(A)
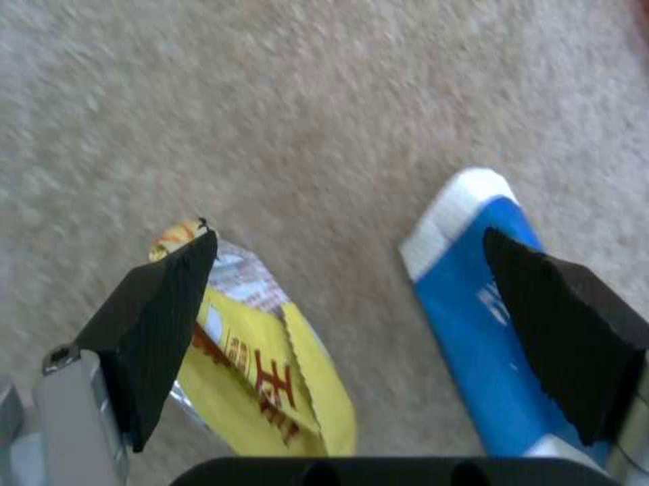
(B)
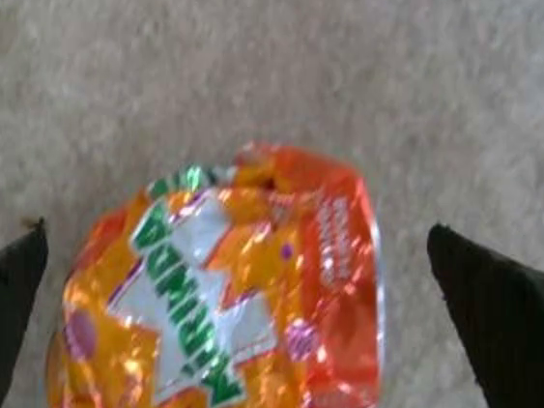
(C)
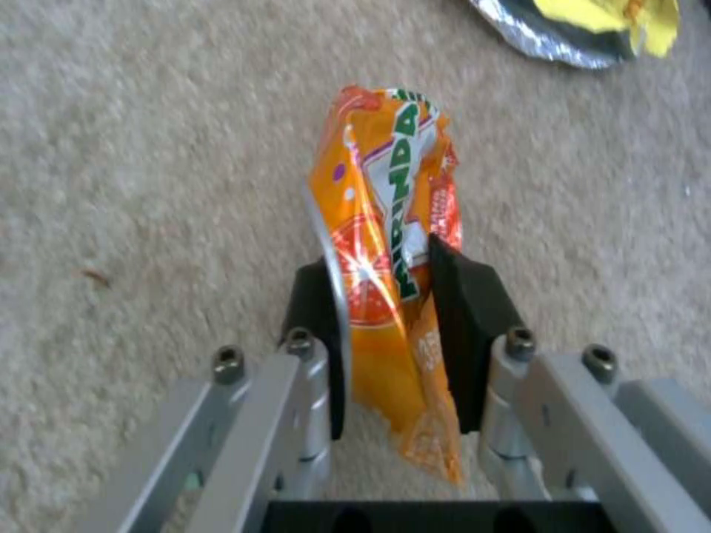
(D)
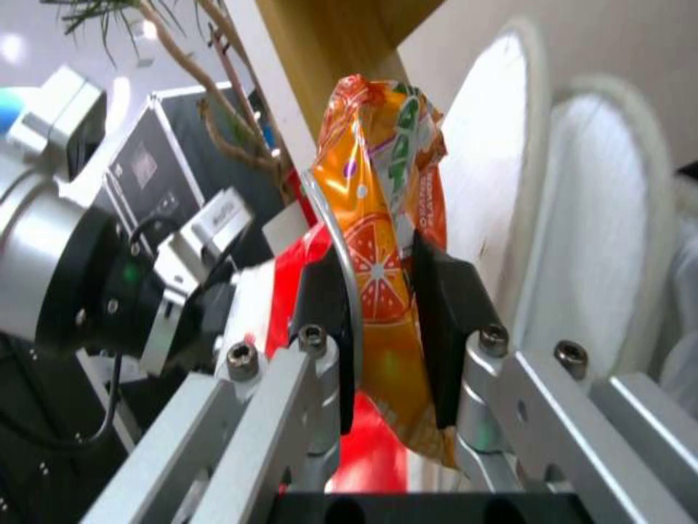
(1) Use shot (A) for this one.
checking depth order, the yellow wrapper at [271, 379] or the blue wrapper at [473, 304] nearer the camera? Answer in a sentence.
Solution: Out of the yellow wrapper at [271, 379] and the blue wrapper at [473, 304], closest to the camera is the yellow wrapper.
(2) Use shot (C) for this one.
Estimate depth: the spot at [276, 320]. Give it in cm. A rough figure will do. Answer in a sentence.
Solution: The z-distance from the camera to the spot at [276, 320] is 15 centimetres.
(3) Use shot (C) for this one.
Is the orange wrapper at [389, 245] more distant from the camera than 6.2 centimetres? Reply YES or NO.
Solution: YES
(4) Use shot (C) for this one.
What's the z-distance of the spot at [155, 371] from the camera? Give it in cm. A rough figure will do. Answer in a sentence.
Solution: The spot at [155, 371] lies at roughly 15 centimetres from the camera.
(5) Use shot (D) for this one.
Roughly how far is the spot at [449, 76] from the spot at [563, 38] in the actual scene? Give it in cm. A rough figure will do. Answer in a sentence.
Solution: A string stretched from the spot at [449, 76] to the spot at [563, 38] would measure 29 centimetres.
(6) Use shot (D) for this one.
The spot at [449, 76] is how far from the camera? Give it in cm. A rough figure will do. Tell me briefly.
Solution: The spot at [449, 76] is at a depth of 103 centimetres.
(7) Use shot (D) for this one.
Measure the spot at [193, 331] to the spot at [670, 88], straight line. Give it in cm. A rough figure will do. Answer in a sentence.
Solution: The distance separating the spot at [193, 331] and the spot at [670, 88] is roughly 110 centimetres.
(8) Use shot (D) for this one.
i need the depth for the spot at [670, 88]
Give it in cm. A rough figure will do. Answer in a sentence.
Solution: In camera coordinates, the spot at [670, 88] has a depth of 83 centimetres.
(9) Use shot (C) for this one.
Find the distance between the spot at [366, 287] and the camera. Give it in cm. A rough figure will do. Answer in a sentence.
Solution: Looking through the camera, the spot at [366, 287] is about 11 centimetres away.
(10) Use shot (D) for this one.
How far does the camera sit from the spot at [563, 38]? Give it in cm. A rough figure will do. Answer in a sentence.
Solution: Along the camera's viewing axis, the spot at [563, 38] is 90 centimetres out.
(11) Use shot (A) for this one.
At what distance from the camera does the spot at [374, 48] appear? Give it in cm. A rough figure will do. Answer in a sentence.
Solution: The estimated depth of the spot at [374, 48] from the camera is 18 centimetres.
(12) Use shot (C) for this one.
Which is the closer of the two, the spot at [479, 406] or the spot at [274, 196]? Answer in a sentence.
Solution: Out of the spot at [479, 406] and the spot at [274, 196], closest to the camera is the spot at [479, 406].
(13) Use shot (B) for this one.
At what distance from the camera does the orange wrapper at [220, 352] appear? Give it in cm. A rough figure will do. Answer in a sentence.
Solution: The z-distance from the camera to the orange wrapper at [220, 352] is 12 centimetres.
